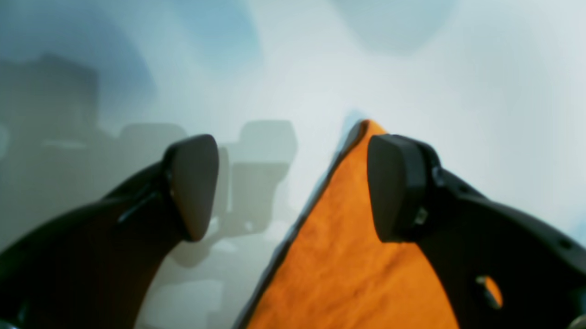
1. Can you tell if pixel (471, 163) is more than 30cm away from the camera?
no
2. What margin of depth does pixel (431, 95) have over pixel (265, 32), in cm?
3.5cm
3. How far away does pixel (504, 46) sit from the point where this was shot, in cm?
20.1cm
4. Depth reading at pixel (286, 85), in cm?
16.8cm
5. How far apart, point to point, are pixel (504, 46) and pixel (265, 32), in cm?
19.5cm
